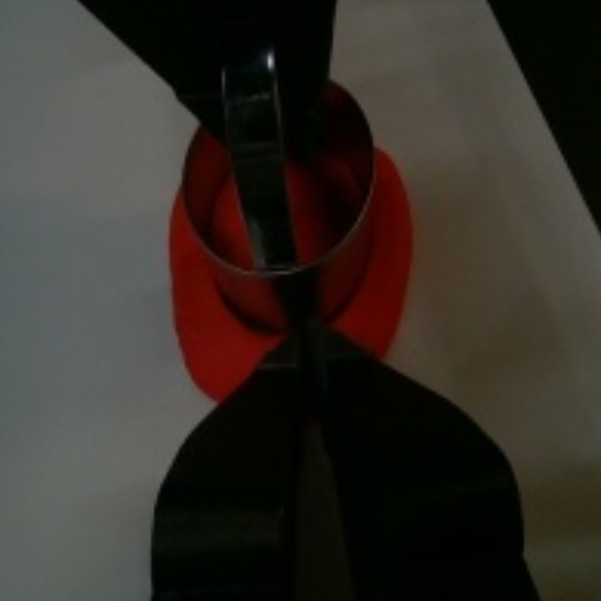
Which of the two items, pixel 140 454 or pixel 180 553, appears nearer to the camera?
pixel 180 553

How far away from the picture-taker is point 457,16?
194 mm

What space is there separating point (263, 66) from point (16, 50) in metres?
0.168

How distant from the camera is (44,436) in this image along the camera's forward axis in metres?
0.149

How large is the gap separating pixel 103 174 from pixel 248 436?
0.124 metres

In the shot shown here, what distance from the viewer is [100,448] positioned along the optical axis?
14.6 centimetres

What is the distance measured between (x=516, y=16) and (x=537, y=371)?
0.375 ft

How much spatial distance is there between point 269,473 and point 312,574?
0.062m

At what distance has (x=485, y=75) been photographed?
0.602ft

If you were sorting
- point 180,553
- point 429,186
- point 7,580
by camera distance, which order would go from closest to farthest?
point 180,553 → point 7,580 → point 429,186

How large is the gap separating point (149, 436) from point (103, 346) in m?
0.029

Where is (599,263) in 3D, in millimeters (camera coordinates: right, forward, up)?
(98, 157, 9)

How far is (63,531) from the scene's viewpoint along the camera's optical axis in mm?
139

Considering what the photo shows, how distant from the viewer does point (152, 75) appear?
0.631 feet

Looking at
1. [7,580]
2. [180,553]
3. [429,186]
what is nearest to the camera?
[180,553]

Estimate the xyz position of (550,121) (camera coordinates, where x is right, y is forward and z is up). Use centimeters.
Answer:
(9.3, 17.6, 5.0)

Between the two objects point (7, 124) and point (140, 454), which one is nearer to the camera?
point (140, 454)

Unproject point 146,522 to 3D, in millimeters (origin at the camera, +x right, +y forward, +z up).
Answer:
(-44, 139, -48)

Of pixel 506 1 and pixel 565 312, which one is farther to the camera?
pixel 506 1

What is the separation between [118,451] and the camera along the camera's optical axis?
146mm

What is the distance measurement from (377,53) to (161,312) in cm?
11.3

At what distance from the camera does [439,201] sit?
167mm

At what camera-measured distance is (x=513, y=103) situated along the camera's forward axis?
179mm
